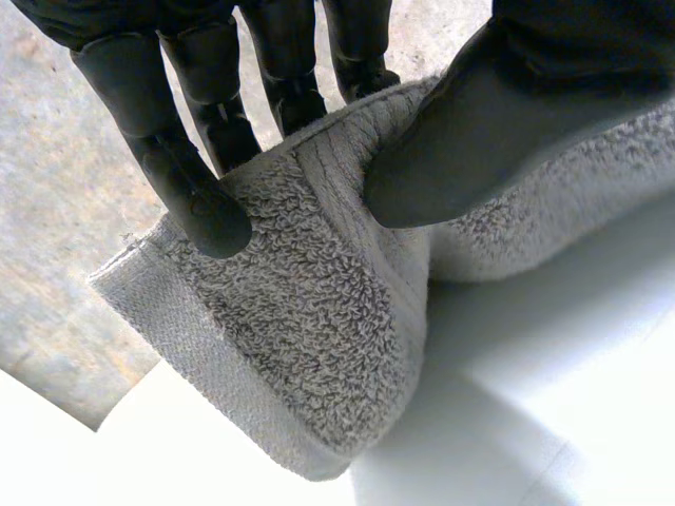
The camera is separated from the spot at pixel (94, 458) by 0.507 meters.
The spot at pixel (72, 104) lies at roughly 0.535 meters from the camera.
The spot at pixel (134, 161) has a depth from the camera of 0.573 meters.
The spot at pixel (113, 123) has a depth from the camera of 0.557 meters.
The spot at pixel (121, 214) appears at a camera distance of 0.576 meters.
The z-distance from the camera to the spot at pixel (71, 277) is 0.564 meters.
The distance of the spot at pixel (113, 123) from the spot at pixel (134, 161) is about 0.055 meters.
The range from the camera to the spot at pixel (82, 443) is 0.536 meters.
